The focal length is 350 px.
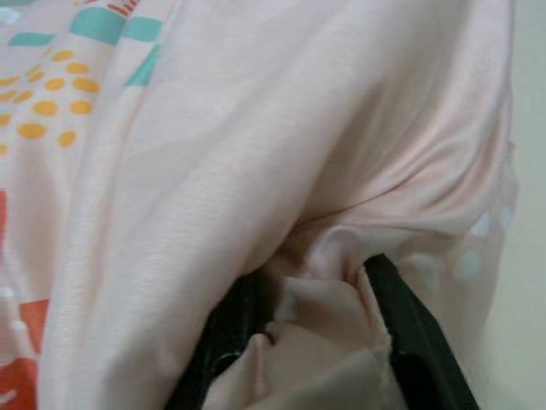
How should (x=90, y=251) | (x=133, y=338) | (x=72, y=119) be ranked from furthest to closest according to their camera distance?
(x=72, y=119)
(x=90, y=251)
(x=133, y=338)

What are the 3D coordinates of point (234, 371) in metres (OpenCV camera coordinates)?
(-0.007, 0.030, 0.061)

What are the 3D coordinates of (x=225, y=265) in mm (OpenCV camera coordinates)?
(-9, 12, 64)

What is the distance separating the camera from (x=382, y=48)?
71mm

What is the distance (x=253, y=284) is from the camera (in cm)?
7.7

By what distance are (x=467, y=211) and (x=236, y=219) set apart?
0.07 metres

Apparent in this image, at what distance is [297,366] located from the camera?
6.3cm

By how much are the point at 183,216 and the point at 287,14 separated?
0.183 feet

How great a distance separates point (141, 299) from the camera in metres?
0.06

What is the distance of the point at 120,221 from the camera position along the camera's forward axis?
0.07 meters

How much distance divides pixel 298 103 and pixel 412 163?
0.05 metres

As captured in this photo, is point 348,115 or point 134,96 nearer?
point 348,115

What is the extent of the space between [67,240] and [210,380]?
5.1 cm

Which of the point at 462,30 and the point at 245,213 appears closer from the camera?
the point at 245,213

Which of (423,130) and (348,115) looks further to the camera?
(423,130)

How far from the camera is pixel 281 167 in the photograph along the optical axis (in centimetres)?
6.4

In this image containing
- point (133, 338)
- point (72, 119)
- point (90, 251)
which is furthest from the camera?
point (72, 119)

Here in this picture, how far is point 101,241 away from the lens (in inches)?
3.25

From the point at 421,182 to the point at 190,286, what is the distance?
0.07 metres

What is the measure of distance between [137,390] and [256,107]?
0.06 metres

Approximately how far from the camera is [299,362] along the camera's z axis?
2.50 inches

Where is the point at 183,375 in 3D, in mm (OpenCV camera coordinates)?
(-17, 33, 64)

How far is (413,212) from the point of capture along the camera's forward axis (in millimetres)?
94
